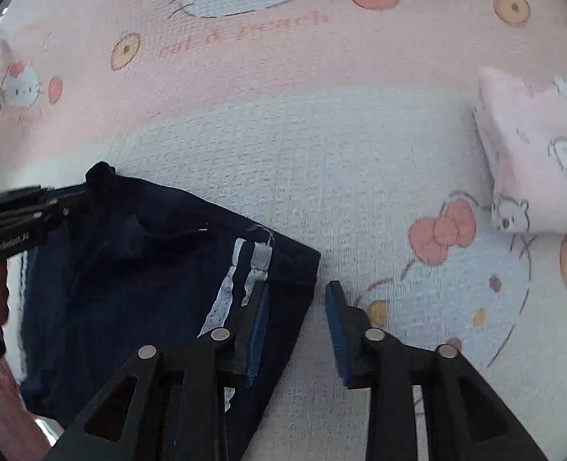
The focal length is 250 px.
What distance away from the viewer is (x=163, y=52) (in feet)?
0.705

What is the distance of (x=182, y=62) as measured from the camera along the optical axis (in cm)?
20.2

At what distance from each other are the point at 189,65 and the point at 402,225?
0.797 feet

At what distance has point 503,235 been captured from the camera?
0.316ft

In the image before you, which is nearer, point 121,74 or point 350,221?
point 350,221

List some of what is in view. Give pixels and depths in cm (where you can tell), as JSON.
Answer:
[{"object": "folded pink garment", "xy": [546, 157]}, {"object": "shorts", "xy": [136, 285], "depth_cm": 12.8}]

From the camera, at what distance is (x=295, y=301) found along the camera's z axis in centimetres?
11.0

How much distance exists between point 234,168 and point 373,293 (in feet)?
0.339

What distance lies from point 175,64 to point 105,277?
223 millimetres

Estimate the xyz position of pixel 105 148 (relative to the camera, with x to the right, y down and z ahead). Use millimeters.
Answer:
(-178, -81, 187)

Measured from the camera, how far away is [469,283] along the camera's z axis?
0.310ft

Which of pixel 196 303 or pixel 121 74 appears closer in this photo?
pixel 196 303

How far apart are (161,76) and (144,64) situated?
0.197 feet

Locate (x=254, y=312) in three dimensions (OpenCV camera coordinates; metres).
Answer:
(-0.011, 0.031, 0.089)

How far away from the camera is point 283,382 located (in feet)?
0.326

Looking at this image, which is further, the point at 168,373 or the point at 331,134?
the point at 331,134

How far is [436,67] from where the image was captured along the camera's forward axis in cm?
14.2

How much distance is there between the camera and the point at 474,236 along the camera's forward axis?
0.101m
